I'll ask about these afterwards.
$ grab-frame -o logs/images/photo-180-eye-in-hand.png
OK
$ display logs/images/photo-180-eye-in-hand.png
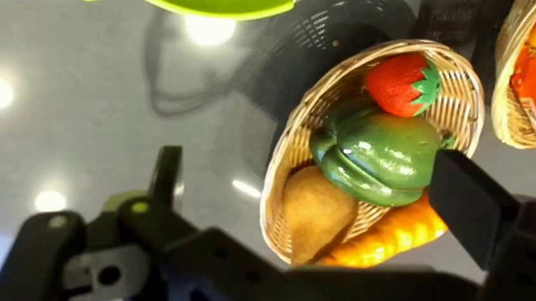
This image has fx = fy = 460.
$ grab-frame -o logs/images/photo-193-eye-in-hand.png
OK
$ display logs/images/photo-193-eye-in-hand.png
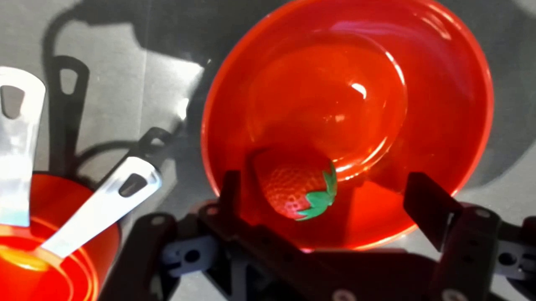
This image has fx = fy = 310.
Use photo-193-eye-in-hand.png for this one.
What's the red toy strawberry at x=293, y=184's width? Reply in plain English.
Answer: Around 4.6 cm across.
